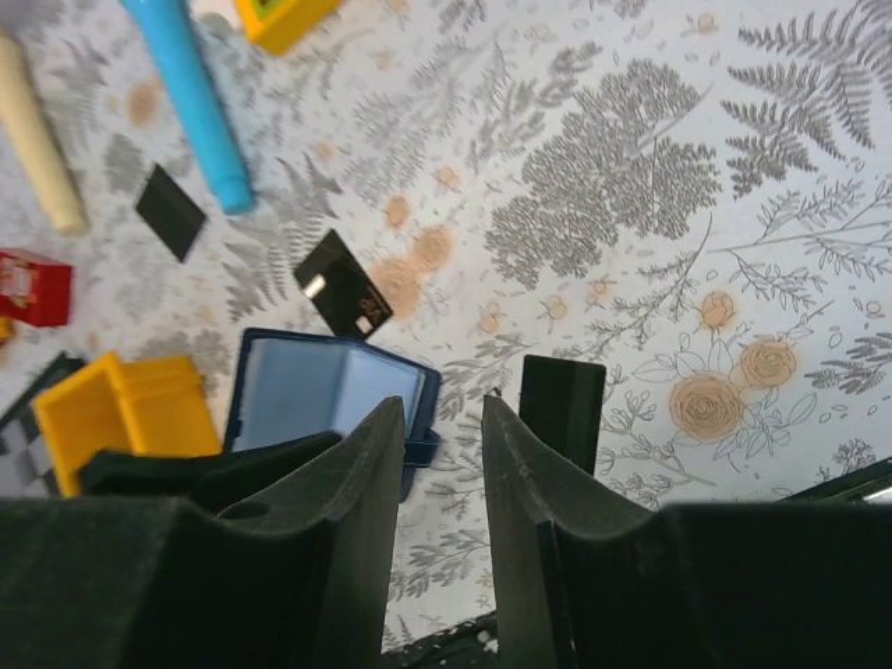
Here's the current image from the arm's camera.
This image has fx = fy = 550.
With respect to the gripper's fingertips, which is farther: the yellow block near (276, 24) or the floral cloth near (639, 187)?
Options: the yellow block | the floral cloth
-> the yellow block
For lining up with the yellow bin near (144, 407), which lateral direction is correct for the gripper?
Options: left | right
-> left
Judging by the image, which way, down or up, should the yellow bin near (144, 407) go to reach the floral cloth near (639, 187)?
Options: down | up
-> up
